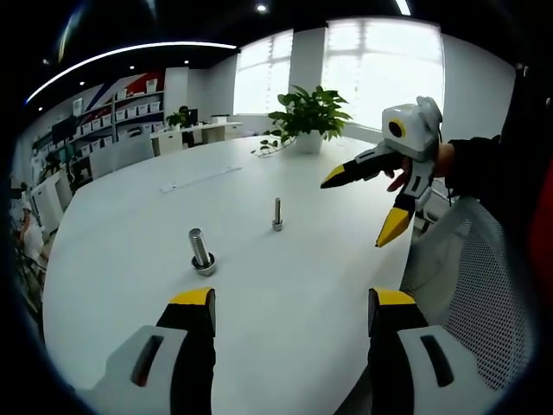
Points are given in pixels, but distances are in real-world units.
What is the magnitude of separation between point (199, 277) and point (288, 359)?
15.9cm

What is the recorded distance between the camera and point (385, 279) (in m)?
0.24

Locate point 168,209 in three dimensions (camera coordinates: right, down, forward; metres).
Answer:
(-0.284, -0.004, 0.366)

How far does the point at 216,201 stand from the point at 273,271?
0.25 metres

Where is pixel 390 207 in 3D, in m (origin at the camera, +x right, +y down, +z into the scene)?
(0.283, -0.009, 0.447)

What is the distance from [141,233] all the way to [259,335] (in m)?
0.30

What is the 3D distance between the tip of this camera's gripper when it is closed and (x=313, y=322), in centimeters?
10.1

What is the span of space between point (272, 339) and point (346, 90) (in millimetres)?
3188

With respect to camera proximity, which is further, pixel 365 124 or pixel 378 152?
pixel 365 124

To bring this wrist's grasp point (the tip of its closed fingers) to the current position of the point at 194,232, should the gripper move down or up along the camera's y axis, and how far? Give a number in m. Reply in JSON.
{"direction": "up", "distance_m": 0.033}

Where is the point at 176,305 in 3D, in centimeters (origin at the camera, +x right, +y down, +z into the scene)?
(-5.5, 4.7, 6.9)

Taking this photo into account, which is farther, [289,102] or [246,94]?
[246,94]

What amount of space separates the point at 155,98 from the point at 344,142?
5666 millimetres

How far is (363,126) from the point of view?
2392 mm

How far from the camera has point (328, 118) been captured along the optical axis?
0.80 m

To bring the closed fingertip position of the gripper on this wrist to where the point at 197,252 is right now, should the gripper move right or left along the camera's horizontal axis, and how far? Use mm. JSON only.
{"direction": "left", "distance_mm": 120}

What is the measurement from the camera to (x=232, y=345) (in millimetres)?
149

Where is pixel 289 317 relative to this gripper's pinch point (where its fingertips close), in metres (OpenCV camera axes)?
(-0.001, 0.065, 0.072)

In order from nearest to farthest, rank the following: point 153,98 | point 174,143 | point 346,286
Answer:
point 346,286
point 174,143
point 153,98

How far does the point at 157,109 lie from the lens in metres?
3.78

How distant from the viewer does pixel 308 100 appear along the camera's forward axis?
2.593 feet

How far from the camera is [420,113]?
6.00 inches

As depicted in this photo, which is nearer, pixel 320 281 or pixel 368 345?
pixel 368 345

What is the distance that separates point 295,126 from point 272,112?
0.13m

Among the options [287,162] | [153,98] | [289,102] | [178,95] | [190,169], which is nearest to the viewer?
[190,169]

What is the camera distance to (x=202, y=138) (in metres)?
3.55

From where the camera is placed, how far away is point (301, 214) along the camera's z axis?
0.39 meters
